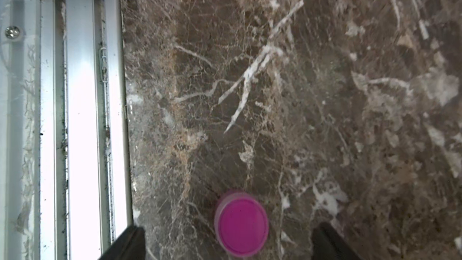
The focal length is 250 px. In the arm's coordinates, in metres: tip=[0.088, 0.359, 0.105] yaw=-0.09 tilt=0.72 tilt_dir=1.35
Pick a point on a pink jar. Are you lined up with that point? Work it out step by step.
Pink jar: pixel (242, 230)
Where the gripper would land, going straight down: (215, 210)
Offset right in the picture ≈ 0.016 m
Offset up in the picture ≈ -0.011 m
Picture right, in the arm's axes = (cos(yaw), sin(yaw)) = (cos(-0.09), sin(-0.09)) = (0.996, -0.090)
Picture up, in the arm's axes = (-sin(yaw), cos(yaw)) = (0.090, 0.996)
Move = offset right × picture right + offset up × picture up = 0.016 × (0.996, -0.090) + (-0.011) × (0.090, 0.996) = (0.015, -0.012) m
New position = tip + move = (0.088, 0.359) + (0.015, -0.012) = (0.103, 0.347) m
Length of the move = √(0.015² + (-0.012)²) = 0.019 m
Lined up (within 0.02 m)? 0.019 < 0.02, so yes
